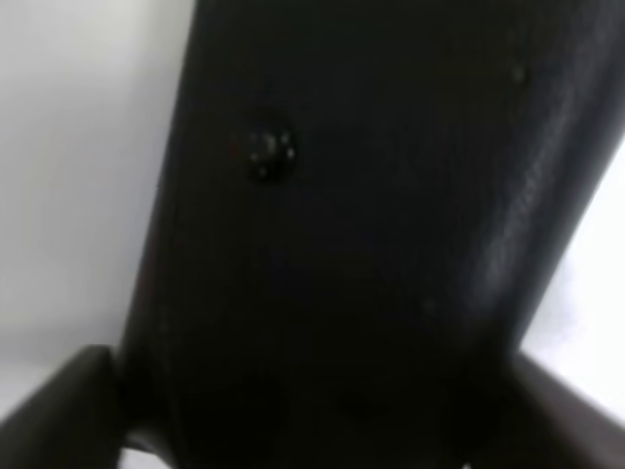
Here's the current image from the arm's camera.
**Question:** How far is point (97, 196) from where the picture was taken? Give it in mm. A rough figure will do. Answer in JSON.
**Answer:** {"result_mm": 125}

**Question:** how far away is point (41, 131) from the camera in this shot
Give it in mm. A rough figure will do. Answer in JSON.
**Answer:** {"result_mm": 120}

**Question:** Point (97, 196) is how far from point (154, 19)? Give it in mm. A rough figure will do. Answer in JSON.
**Answer:** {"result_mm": 38}

**Question:** How far is point (144, 170) to point (16, 279)? Give it in mm. A rough figure will do. Answer in JSON.
**Answer:** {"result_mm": 39}

**Question:** what depth is point (144, 170) at
Give it in mm. A rough figure will do. Answer in JSON.
**Answer:** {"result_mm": 122}

**Question:** Estimate the camera's range to point (17, 232). Give it in mm. A rough figure will do. Answer in JSON.
**Answer:** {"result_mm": 128}

**Question:** From point (17, 232), how far is point (41, 131)? Give it in mm. A rough figure will do. Answer in JSON.
**Answer:** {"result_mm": 23}

